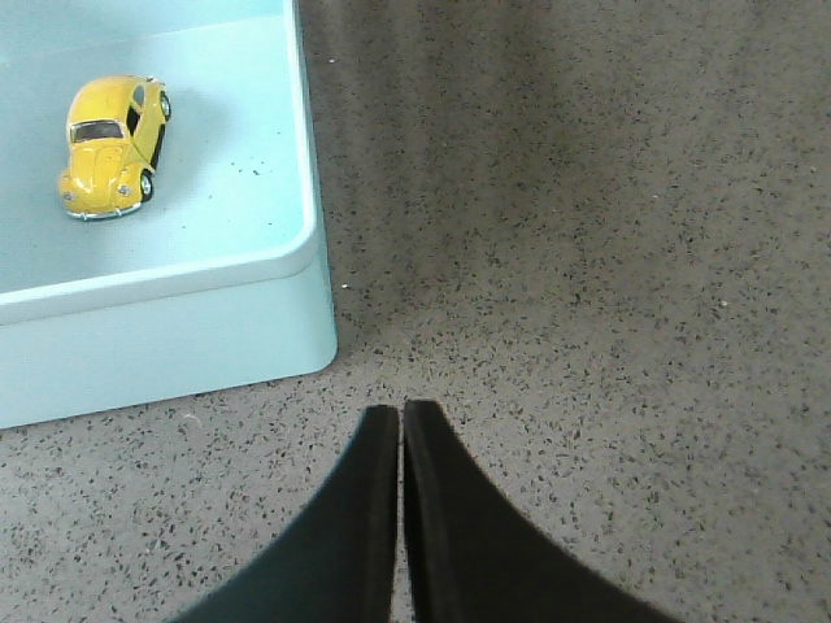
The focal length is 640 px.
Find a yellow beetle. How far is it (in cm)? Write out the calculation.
Pixel: (120, 113)
Edge pixels: (105, 217), (124, 75)
Size in the image = √((124 − 105)² + (217 − 75)²) = 143 px
Actual size ≈ 8.7 cm
Depth = focal length × actual size / size in the image = 640 × 8.7 / 143 = 38.9 cm
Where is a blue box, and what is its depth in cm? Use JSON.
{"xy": [198, 292], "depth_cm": 22.4}
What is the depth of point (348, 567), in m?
0.066
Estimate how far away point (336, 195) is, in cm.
36.8
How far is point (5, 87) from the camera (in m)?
0.443
